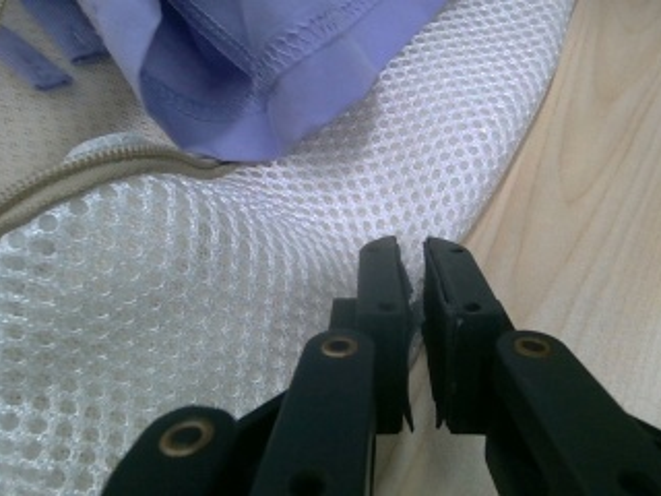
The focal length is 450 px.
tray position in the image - No tray visible
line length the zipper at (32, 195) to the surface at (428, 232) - 3.3 inches
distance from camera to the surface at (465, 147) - 5.1 inches
